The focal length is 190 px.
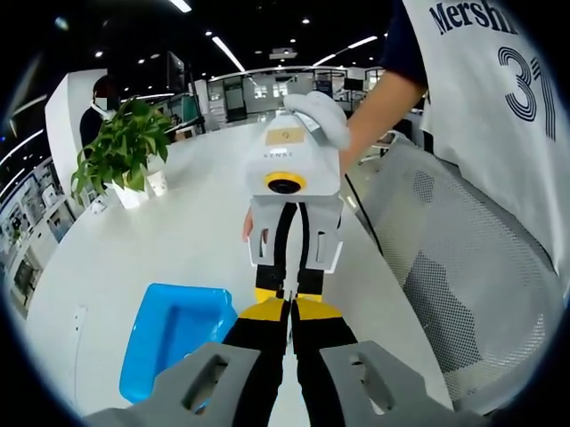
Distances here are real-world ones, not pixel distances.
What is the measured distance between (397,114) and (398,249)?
20.9 cm

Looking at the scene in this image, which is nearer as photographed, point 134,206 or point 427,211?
point 427,211

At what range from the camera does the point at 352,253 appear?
27.6 cm

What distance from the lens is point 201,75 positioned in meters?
4.10

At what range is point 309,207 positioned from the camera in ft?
0.54

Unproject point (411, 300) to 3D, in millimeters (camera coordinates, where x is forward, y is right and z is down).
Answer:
(208, 176, 123)

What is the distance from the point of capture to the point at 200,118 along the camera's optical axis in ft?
4.78

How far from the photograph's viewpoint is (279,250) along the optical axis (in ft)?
0.55

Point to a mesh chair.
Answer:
(445, 258)

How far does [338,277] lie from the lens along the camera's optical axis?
0.24 meters

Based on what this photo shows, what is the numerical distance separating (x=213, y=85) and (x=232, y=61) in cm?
102.2

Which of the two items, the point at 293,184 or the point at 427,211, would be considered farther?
the point at 427,211

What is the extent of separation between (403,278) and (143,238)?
523 millimetres

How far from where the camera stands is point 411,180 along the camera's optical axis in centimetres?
25.7

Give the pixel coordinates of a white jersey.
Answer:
(481, 80)

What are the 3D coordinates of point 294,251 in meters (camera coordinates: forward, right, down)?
(0.294, 0.009, 0.057)

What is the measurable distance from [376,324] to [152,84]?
6.07 m

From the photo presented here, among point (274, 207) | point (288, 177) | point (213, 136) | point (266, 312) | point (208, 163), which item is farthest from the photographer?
point (213, 136)

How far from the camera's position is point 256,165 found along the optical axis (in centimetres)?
11.3
